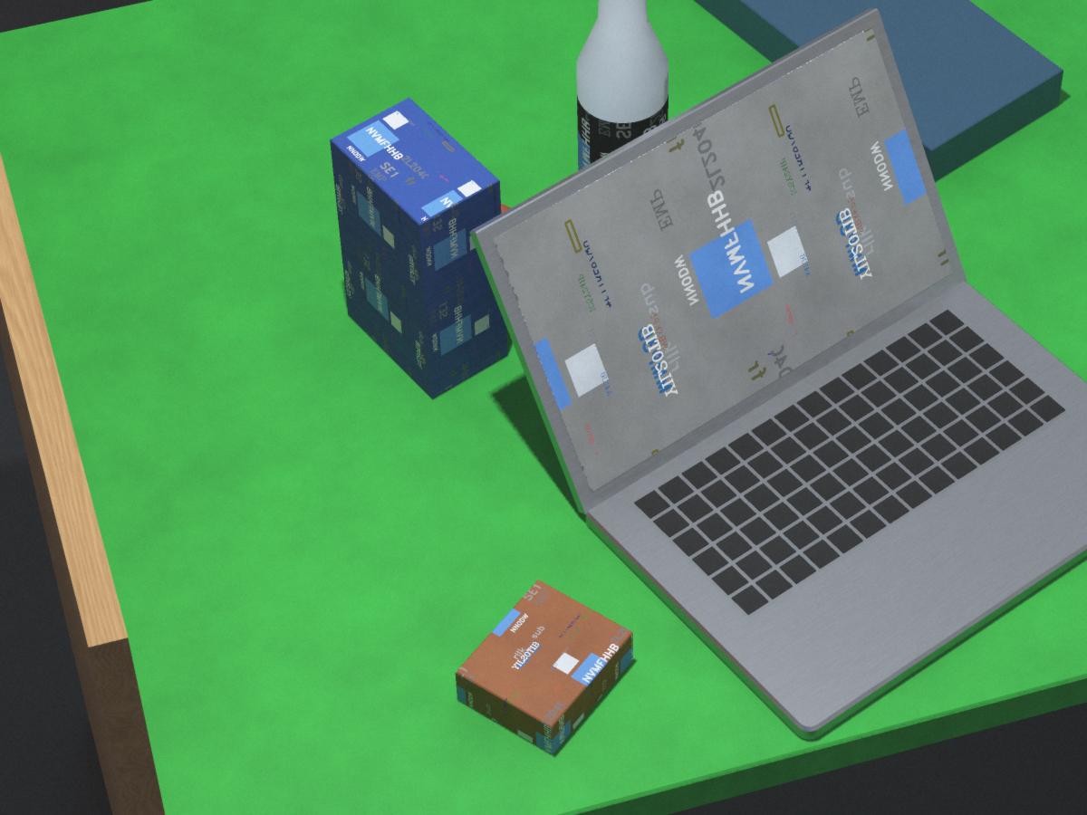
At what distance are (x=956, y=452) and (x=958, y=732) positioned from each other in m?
0.19

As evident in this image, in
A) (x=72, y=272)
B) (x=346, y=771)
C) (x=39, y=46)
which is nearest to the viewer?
(x=346, y=771)

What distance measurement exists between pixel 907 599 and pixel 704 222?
26.8 centimetres

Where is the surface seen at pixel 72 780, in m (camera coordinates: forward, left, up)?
(2.814, 0.436, -0.345)

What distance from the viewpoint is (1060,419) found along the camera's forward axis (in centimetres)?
193.5

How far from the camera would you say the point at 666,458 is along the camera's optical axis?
1918 mm

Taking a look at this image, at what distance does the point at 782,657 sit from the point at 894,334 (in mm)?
273

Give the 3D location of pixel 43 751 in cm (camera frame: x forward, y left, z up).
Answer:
(283.6, 46.6, -32.1)

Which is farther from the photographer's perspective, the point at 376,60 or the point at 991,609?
the point at 376,60

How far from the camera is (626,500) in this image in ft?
6.23

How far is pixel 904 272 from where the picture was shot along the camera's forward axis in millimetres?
1989

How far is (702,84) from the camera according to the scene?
2162 millimetres

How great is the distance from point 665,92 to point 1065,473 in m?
0.36

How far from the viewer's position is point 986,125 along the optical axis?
209.1 centimetres

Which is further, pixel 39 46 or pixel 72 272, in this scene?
pixel 39 46

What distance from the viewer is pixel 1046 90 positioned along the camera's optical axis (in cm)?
211.5

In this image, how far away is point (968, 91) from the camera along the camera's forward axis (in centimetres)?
210.0
